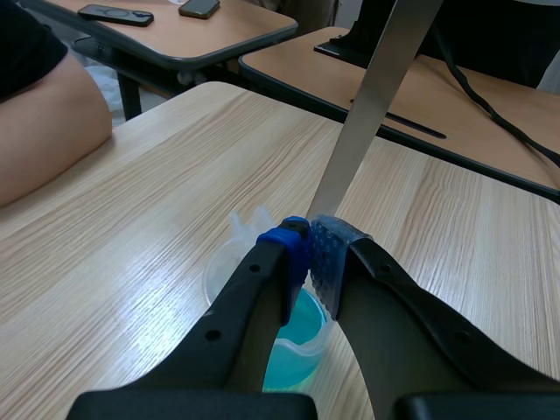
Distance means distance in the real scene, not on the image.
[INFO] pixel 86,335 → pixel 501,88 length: 36.0 inches.
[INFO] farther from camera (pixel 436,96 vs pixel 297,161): Pixel 436,96.
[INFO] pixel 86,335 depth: 10.4 inches.
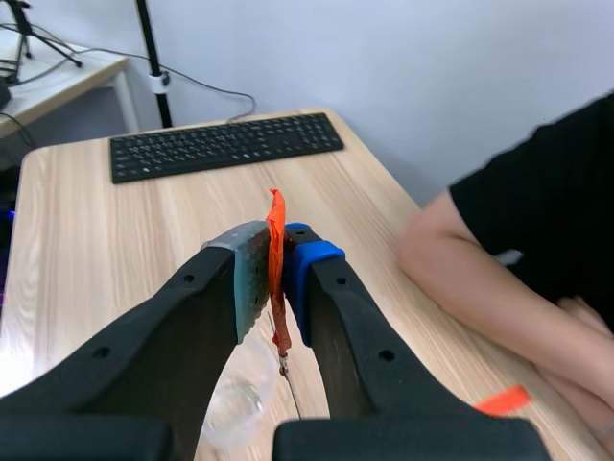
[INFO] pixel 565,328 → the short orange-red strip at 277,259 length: 15.7 inches.
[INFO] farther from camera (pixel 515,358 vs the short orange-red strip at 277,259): Pixel 515,358.
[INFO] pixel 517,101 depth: 27.4 inches.
